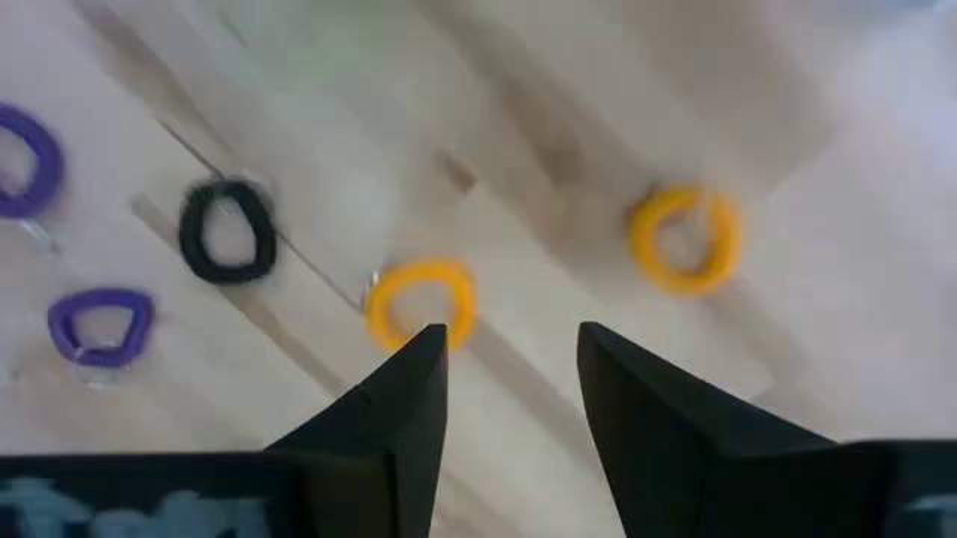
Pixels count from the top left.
vertical distance from gripper axis to the purple keychain at <108, 357> (gripper frame)?
(A) down 78 millimetres (B) up 78 millimetres
Answer: (A) down 78 millimetres
From the tips of the fingers, how far is it to the black keychain at <228, 275>?
(A) 372 millimetres (B) 90 millimetres (C) 183 millimetres (D) 44 millimetres
Answer: (C) 183 millimetres
Is the gripper to the left of the purple keychain at <108, 357> in the image?
(A) No (B) Yes
Answer: (A) No
